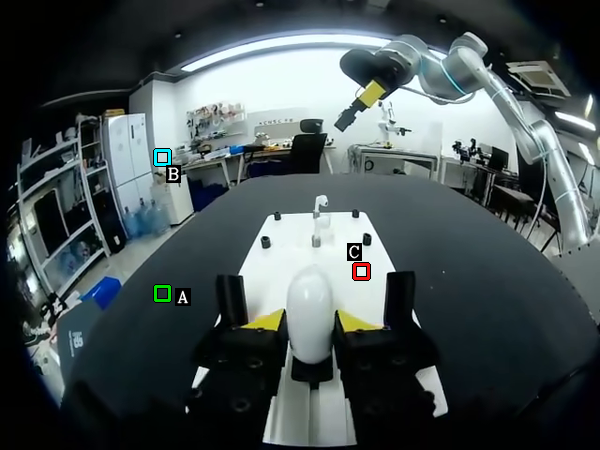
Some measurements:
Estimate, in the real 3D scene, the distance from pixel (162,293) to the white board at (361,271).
Pixel (162,293) and the white board at (361,271) are 0.222 m apart.
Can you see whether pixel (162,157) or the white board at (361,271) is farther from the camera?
Depth comparison of pixel (162,157) and the white board at (361,271): the farther is pixel (162,157).
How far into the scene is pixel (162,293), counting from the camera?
The camera's distance to pixel (162,293) comes out to 0.168 m.
